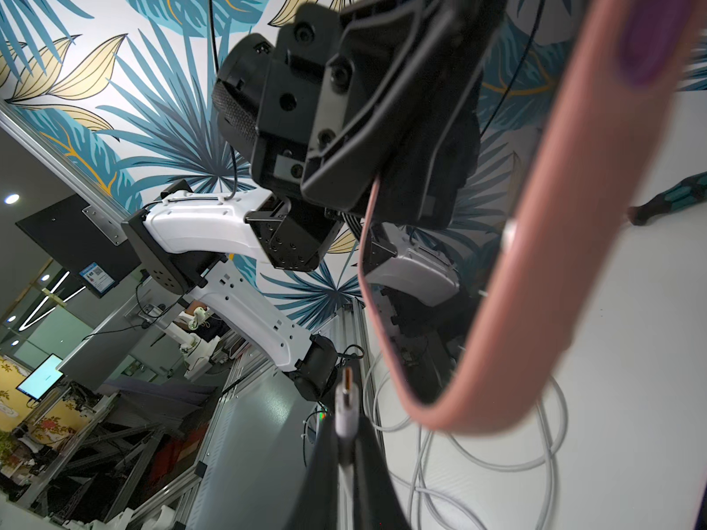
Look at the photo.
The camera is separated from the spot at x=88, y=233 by 75 cm.
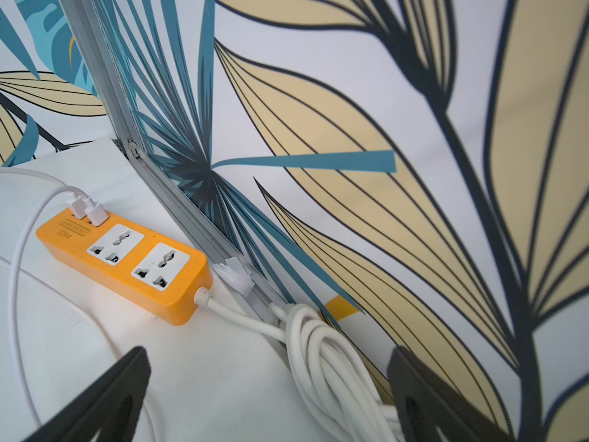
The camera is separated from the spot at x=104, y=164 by 34 cm.
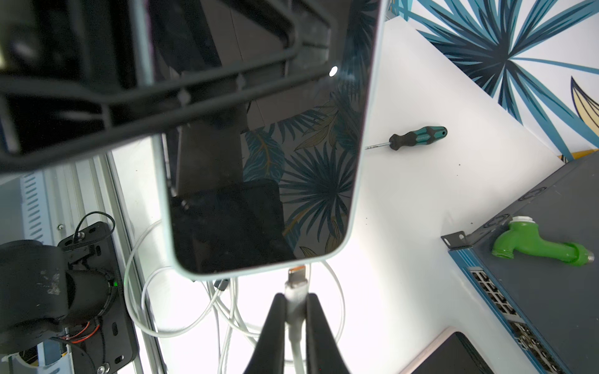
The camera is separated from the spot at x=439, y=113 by 42 cm.
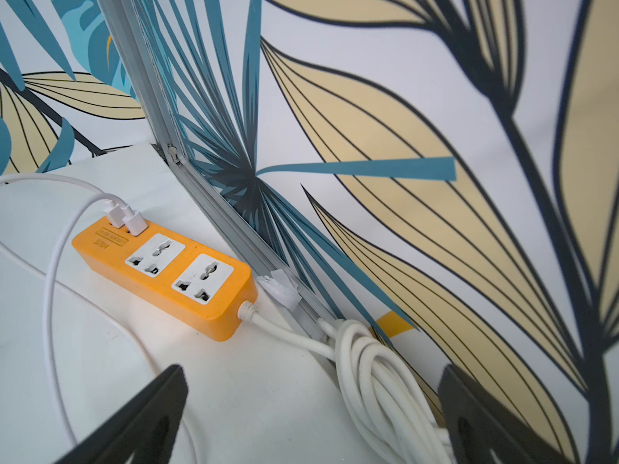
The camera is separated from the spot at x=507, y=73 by 9 cm.
